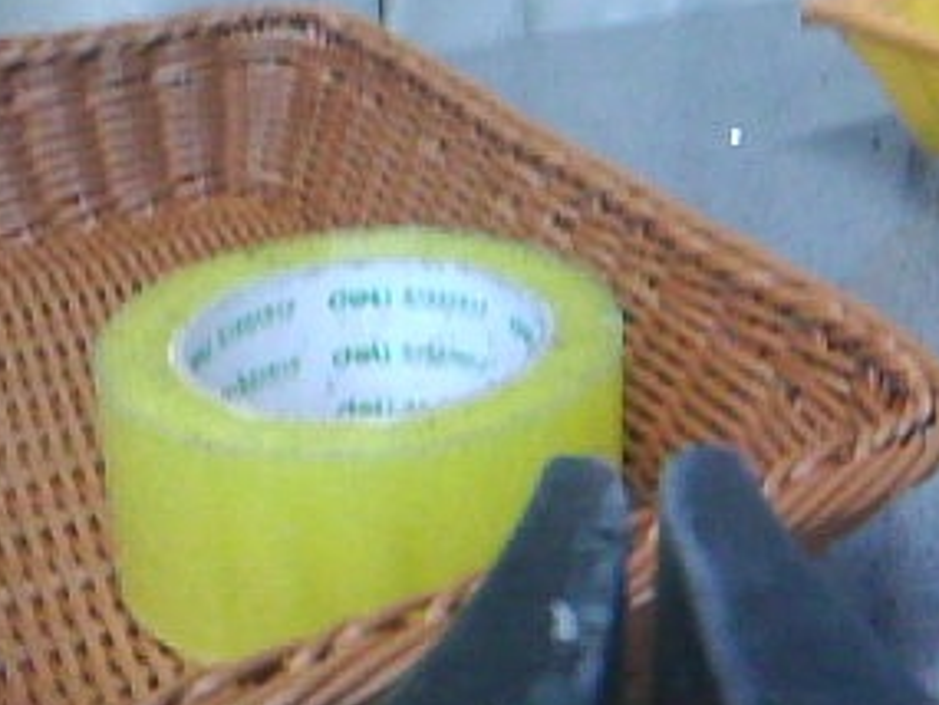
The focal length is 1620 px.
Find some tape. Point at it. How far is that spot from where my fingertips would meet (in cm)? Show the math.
Where the fingertips would meet: pixel (629, 646), depth ≈ 11.6 cm
Tape: pixel (393, 472), depth ≈ 30.0 cm
Ahead = object depth - fingertip depth = 30.0 - 11.6 = 18.4 cm
Right of the fingertips ≈ -4.4 cm
Down from the fingertips ≈ 2.0 cm
Distance = √(ahead² + right² + down²) = √(18.4² + (-4.4)² + 2.0²) = 19.0 cm
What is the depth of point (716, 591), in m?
0.089
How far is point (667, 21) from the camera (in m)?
0.803
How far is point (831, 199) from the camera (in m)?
0.587
